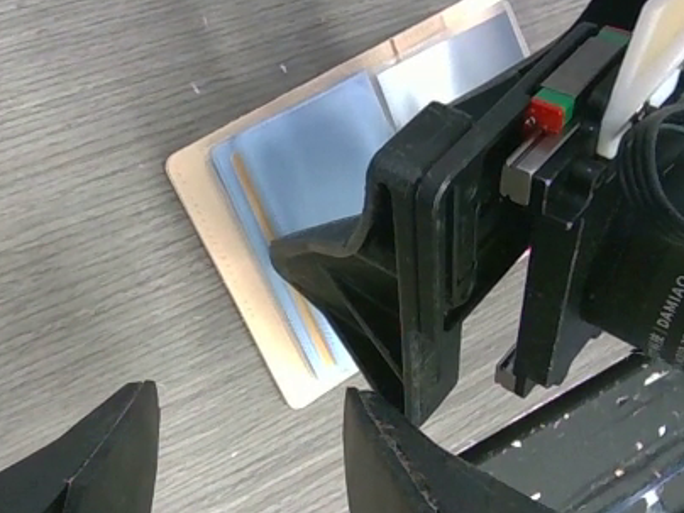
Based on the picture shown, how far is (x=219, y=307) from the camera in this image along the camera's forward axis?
25.8cm

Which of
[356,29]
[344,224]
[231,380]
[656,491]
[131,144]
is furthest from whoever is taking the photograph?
[656,491]

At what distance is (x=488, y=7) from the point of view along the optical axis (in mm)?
312

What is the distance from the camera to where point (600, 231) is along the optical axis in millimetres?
164

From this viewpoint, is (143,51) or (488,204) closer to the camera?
(488,204)

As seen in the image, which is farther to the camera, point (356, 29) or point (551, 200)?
point (356, 29)

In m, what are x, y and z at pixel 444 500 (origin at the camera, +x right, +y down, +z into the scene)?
(0.012, 0.029, 0.086)

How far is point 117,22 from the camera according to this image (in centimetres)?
23.6

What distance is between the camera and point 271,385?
269 mm

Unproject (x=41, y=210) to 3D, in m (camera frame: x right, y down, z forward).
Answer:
(-0.096, -0.015, 0.226)

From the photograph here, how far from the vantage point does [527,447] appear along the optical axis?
0.334 metres

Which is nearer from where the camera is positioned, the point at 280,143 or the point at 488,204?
the point at 488,204

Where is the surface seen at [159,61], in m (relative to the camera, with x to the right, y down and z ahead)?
(-0.061, -0.065, 0.244)

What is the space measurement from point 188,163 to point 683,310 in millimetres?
157

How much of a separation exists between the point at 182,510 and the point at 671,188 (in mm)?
186

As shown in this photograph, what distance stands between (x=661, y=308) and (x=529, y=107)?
2.17 inches

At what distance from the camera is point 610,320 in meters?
0.178

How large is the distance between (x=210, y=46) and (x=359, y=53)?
60 millimetres

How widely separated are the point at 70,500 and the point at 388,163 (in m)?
0.087

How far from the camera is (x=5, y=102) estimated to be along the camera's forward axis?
0.220 meters

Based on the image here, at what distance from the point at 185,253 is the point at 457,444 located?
0.481 ft

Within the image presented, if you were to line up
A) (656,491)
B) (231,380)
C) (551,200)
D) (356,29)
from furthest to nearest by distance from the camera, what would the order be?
(656,491) > (356,29) > (231,380) > (551,200)

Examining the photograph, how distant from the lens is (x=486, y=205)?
0.156 metres
